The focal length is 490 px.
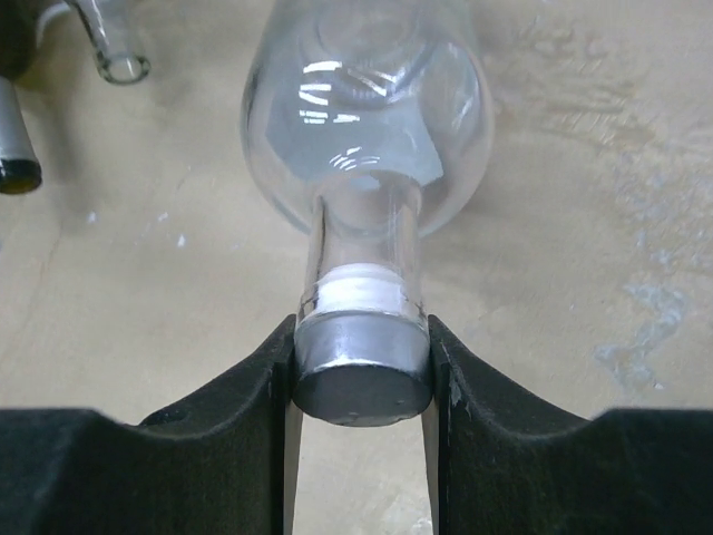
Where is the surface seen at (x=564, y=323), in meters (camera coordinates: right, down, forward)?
(0.112, 0.030, 0.256)

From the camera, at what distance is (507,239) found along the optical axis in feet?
0.877

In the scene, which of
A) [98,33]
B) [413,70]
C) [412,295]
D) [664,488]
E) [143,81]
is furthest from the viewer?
[143,81]

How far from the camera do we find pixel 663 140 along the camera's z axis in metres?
0.253

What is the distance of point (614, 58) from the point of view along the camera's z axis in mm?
264

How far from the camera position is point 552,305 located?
25.8 cm

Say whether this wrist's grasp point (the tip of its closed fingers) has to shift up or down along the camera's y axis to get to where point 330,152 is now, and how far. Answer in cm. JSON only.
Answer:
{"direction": "up", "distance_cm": 5.4}

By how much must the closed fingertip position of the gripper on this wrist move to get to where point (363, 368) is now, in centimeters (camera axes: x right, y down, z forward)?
(-0.1, 0.4, -4.5)

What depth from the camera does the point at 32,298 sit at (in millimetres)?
337

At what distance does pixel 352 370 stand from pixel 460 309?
0.574ft

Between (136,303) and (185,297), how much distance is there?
0.036 m

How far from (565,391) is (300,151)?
0.191 m

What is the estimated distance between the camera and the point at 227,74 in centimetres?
31.9

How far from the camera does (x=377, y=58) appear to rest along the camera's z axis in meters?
0.149

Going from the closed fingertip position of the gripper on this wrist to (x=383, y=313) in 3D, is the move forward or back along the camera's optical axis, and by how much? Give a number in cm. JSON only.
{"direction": "back", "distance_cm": 3.9}

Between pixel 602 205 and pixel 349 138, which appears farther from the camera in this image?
pixel 602 205

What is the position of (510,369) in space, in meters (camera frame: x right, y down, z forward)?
(0.084, 0.055, 0.260)

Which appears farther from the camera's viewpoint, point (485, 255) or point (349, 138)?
point (485, 255)

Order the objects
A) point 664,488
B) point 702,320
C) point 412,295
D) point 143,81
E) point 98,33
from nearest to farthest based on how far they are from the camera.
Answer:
point 664,488 → point 412,295 → point 702,320 → point 98,33 → point 143,81

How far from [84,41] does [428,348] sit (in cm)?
36.3

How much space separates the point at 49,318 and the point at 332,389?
303mm

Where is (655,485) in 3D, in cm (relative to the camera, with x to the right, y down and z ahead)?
(2.1, 1.5, 3.2)

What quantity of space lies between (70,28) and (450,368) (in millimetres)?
389

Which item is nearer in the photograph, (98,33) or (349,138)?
(349,138)

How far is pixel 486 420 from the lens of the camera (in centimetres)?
6.9

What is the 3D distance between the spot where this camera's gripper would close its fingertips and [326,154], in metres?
0.055

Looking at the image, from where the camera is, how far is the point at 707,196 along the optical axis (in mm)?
245
